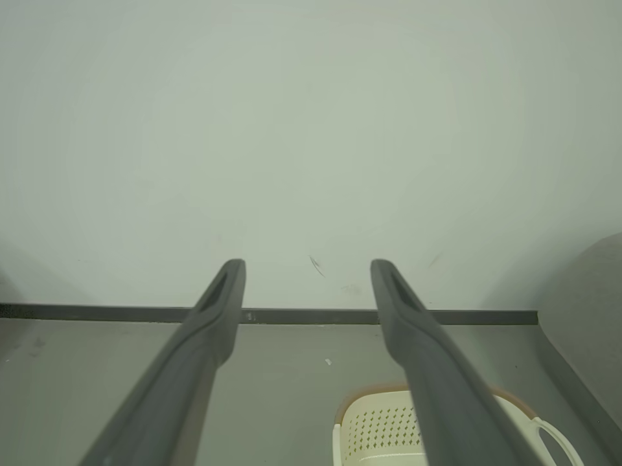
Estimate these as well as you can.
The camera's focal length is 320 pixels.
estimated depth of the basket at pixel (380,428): 0.496 m
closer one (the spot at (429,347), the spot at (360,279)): The spot at (429,347)
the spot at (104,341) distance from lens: 0.700 m
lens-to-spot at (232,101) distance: 0.516 m
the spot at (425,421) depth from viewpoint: 0.069 m
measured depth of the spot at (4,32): 0.455 m
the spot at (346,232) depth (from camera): 0.645 m
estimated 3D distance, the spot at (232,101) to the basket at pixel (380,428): 0.578 m
